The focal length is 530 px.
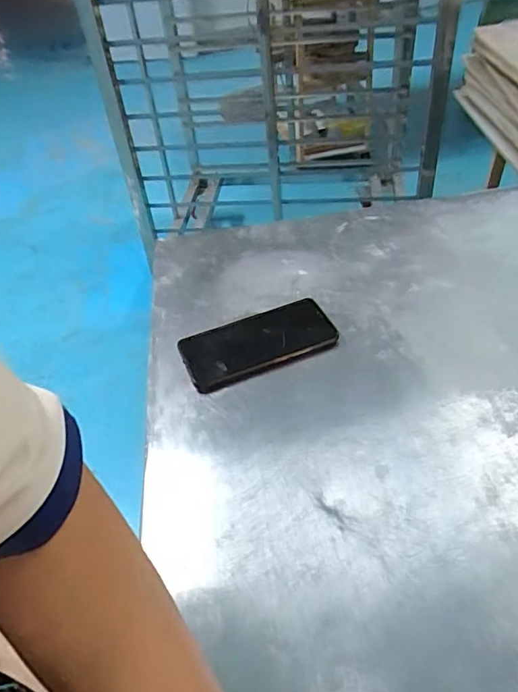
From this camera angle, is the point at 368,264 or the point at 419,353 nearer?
the point at 419,353

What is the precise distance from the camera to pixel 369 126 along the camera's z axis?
2.138m

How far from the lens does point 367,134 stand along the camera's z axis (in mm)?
2171

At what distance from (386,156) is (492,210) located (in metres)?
1.694

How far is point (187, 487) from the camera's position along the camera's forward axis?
44.4cm

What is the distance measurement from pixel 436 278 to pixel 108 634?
1.643 ft

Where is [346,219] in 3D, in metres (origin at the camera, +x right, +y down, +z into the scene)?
(0.120, -0.174, 0.724)

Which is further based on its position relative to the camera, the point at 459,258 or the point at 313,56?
the point at 313,56

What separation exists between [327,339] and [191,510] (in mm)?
224

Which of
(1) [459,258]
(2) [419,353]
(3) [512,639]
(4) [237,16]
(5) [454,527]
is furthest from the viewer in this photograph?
(4) [237,16]

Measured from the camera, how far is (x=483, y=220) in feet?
2.247

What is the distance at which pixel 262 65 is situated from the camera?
2038 mm

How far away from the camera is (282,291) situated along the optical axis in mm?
622

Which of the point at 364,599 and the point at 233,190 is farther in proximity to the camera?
the point at 233,190

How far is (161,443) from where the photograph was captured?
0.487 meters

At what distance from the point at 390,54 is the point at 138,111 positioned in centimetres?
101.0

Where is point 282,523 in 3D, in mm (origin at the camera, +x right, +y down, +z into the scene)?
(19, 138, 413)

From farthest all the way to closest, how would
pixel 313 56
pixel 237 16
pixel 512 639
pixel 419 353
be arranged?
1. pixel 313 56
2. pixel 237 16
3. pixel 419 353
4. pixel 512 639

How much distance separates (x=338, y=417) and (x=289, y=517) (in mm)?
110

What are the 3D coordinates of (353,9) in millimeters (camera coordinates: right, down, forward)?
(308, -1103, 1729)

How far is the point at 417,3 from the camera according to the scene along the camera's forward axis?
1599mm

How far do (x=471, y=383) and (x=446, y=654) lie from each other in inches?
9.63

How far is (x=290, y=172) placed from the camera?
2089 millimetres
